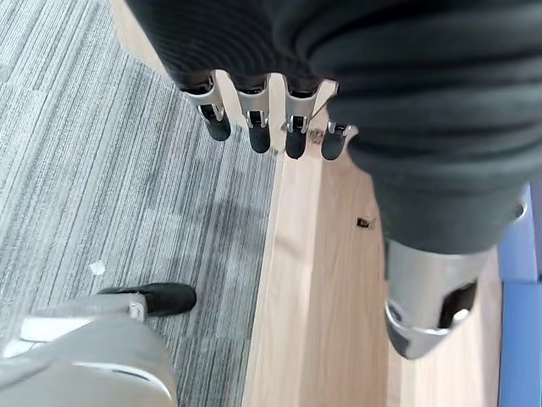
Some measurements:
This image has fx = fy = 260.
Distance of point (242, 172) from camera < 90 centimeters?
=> yes
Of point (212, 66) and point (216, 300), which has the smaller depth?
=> point (212, 66)
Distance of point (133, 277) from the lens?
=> 53.7 centimeters
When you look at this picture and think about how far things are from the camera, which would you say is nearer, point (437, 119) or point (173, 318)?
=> point (437, 119)
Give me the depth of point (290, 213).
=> 63.0 centimeters
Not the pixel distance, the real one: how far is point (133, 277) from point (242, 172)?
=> 33.7 centimeters
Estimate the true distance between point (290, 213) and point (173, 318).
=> 34.2 centimeters
